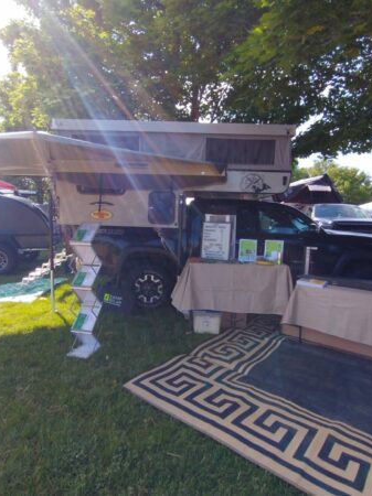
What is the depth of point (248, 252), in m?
4.28
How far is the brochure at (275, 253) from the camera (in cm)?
421.1
